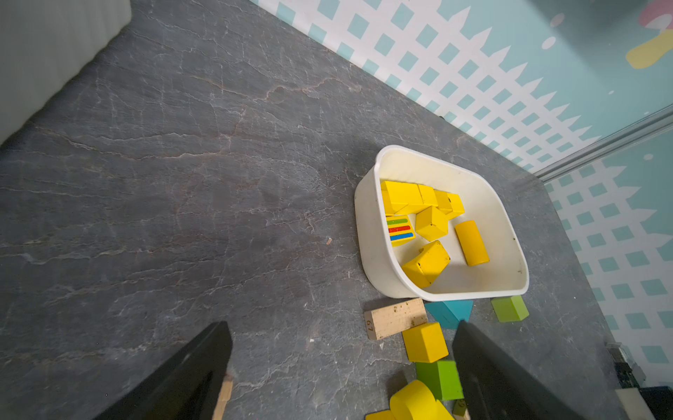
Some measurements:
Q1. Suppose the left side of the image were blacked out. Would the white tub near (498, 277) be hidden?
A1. no

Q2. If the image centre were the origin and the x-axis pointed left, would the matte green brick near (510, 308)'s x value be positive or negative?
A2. negative

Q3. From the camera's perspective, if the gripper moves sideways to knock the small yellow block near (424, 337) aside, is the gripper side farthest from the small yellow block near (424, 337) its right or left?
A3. left

